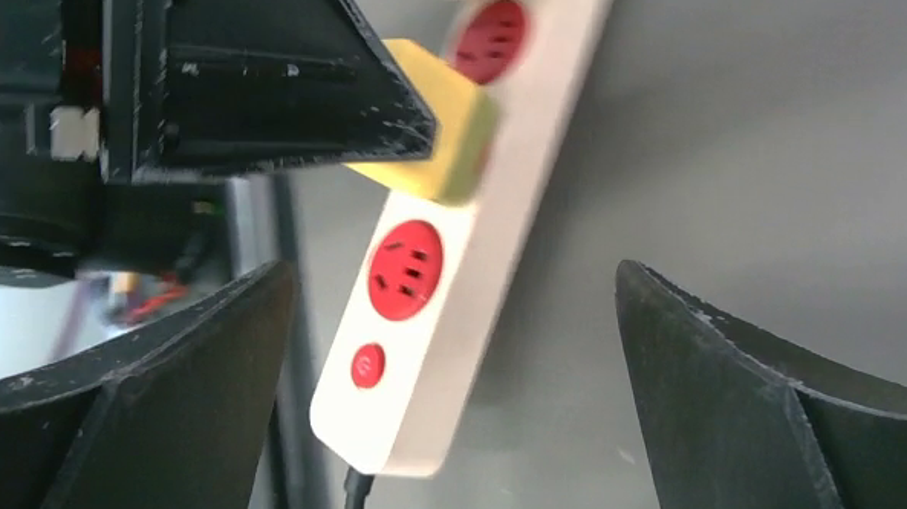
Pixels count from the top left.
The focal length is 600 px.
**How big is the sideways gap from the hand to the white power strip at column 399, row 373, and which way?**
0.019 m to the left

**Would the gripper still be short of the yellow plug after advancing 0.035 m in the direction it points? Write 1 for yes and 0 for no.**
1

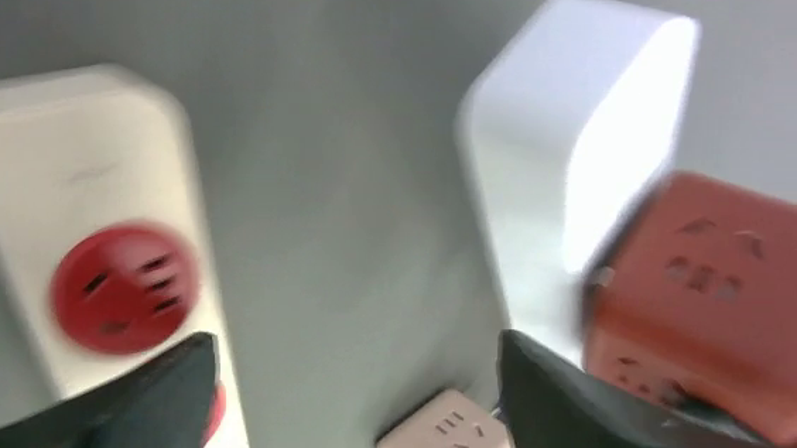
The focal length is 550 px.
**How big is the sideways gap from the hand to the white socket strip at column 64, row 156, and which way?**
0.062 m to the left

